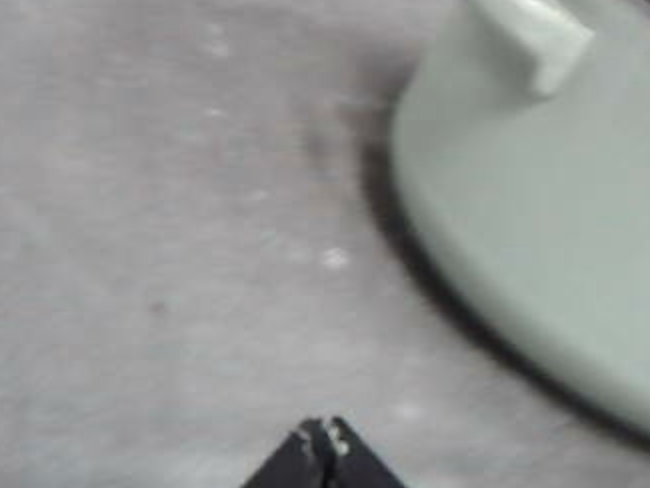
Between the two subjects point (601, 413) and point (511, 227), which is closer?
point (511, 227)

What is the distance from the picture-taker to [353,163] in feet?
1.38

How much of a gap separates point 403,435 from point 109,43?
234mm

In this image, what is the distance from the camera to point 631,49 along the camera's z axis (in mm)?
280

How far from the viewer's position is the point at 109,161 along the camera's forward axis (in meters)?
0.35

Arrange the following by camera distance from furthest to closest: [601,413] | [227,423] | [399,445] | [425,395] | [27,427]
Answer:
[601,413]
[425,395]
[399,445]
[227,423]
[27,427]

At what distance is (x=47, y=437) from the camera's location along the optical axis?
243 millimetres

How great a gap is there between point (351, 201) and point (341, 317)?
0.260 feet

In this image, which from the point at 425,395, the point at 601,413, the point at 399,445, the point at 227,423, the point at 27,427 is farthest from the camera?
the point at 601,413

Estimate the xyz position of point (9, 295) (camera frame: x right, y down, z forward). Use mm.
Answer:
(-96, 16, 276)

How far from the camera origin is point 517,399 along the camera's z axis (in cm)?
33.2

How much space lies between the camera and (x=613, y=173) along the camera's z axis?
0.29 m

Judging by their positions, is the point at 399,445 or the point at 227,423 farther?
the point at 399,445

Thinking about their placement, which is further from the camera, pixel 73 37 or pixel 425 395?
pixel 73 37

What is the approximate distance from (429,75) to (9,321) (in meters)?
0.19

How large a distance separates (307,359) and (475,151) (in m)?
0.10

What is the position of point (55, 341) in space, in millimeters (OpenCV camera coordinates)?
(-80, 29, 269)

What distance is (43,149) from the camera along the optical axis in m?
0.34

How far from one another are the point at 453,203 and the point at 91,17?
204 mm

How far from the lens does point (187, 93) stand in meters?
0.41

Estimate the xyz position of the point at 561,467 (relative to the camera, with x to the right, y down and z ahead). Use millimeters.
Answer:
(82, 77, 313)

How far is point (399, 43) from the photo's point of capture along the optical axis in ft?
1.82

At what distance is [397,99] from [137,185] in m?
0.19
